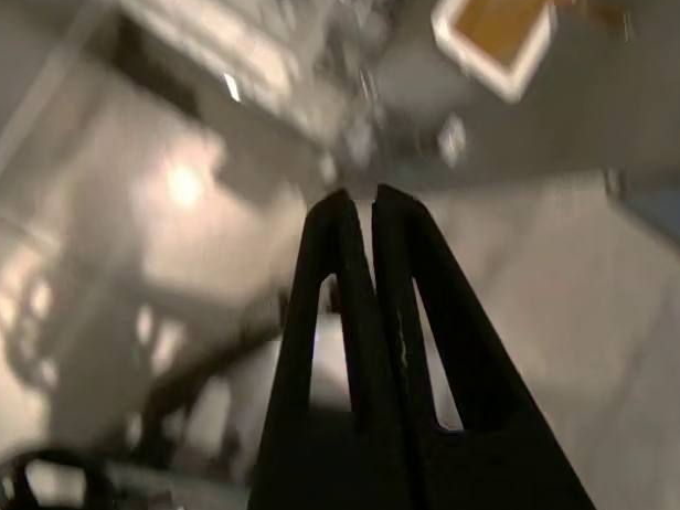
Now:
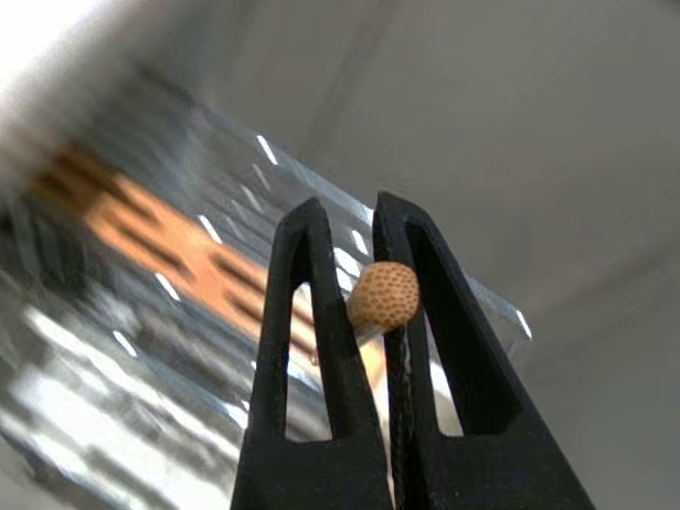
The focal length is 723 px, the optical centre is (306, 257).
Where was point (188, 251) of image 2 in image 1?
out of view
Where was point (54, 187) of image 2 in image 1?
out of view
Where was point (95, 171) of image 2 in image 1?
out of view
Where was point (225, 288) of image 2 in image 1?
out of view
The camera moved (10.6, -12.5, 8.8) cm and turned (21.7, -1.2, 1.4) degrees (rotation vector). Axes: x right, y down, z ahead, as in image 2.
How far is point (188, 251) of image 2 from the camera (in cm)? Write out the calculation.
In image 1: out of view, so can't triangulate
Depth by eye ≈ 49.1 cm
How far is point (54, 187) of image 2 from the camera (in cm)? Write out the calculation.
In image 1: out of view, so can't triangulate
Depth by eye ≈ 48.9 cm
